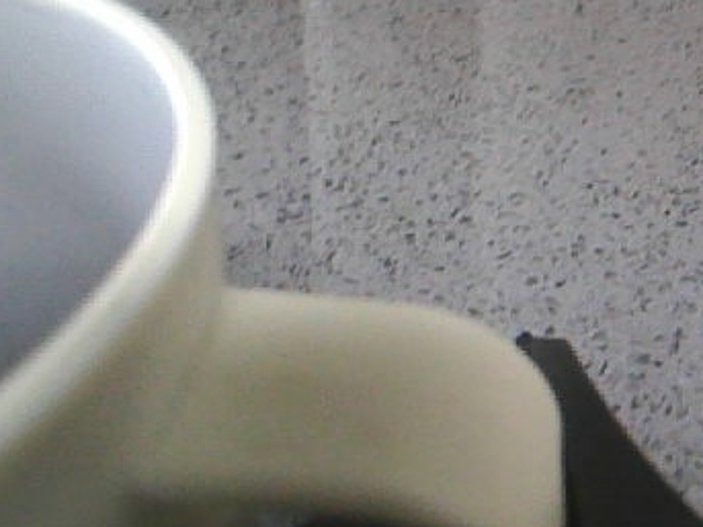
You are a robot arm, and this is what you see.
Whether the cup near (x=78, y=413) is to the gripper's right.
No
